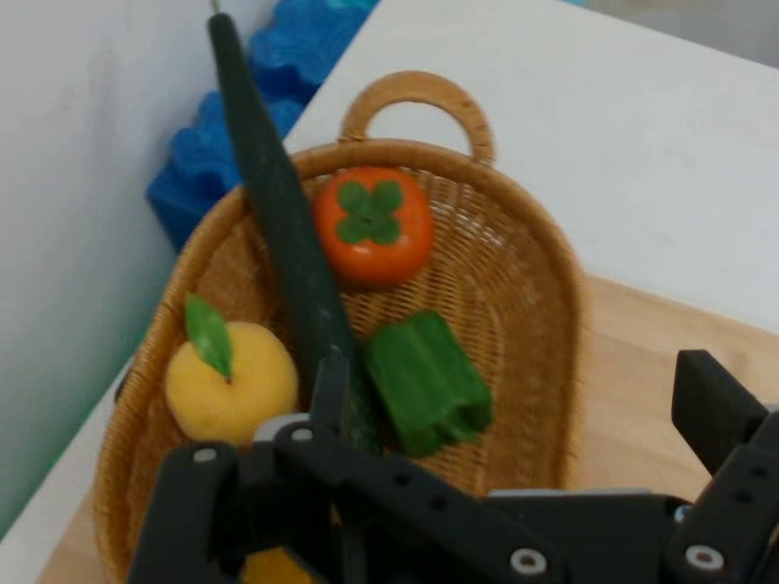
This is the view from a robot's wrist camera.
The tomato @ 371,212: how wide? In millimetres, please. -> 76 mm
